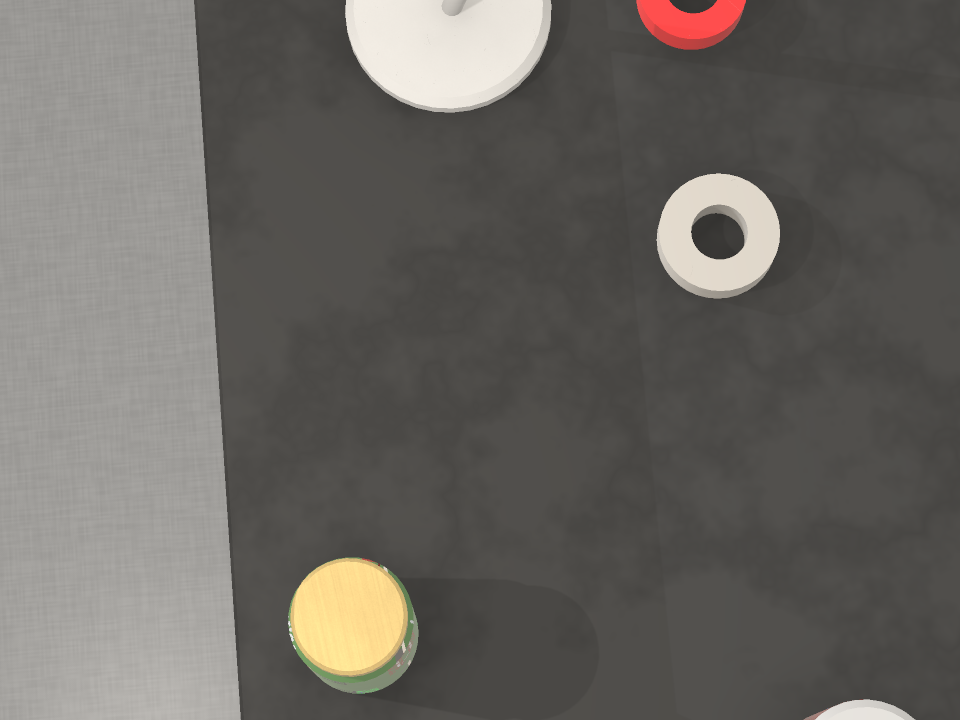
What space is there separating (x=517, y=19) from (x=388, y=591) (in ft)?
1.18

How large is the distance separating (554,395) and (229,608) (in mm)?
820

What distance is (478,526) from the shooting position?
1.37 metres

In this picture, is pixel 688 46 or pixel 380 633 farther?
pixel 688 46

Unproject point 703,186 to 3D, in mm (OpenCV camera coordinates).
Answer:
(126, -98, 1385)

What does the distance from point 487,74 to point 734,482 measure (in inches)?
10.69

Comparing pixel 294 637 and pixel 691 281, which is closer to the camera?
pixel 294 637

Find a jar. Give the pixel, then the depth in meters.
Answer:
[353, 625], 1.244 meters

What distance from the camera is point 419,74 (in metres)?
1.40

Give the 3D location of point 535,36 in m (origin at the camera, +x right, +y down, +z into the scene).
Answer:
(0.032, -0.186, 1.404)

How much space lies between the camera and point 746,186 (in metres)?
1.39

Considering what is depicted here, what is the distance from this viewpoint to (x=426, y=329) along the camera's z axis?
1389mm

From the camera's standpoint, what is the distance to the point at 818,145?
1.41m

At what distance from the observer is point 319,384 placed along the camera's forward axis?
4.538 ft

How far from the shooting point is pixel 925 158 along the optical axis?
55.43 inches

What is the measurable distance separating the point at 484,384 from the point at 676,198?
0.496ft

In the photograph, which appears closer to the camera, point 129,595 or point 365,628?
point 365,628

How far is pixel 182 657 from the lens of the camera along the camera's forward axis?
212.6cm
